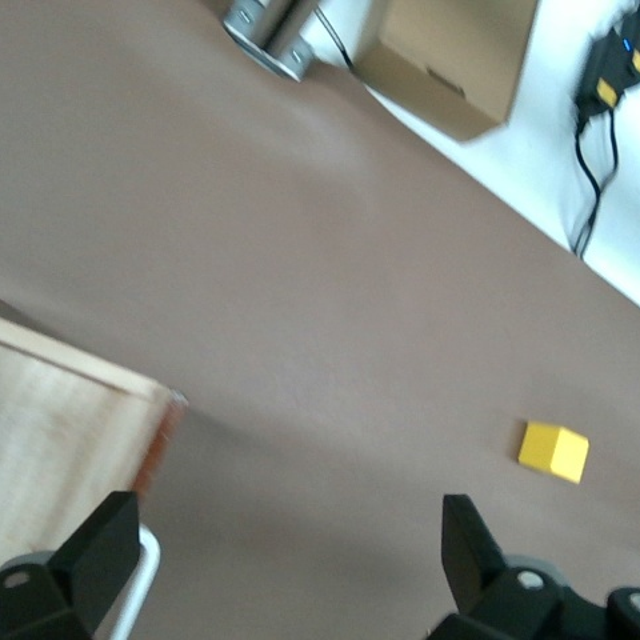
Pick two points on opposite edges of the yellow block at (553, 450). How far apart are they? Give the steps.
True size: about 5.2 cm
Opposite edges: (546, 471), (562, 427)
Size in pixels = sqrt((562 - 546)^2 + (471 - 427)^2) = 47 px
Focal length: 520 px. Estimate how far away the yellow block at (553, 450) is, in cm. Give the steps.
Depth = focal length * true size / size in pixels = 520 * 5.2 / 47 = 57.5 cm
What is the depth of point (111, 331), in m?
0.427
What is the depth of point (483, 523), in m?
0.132
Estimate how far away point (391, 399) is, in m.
0.537
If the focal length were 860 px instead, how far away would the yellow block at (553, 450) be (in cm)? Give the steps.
Depth = focal length * true size / size in pixels = 860 * 5.2 / 47 = 95.1 cm
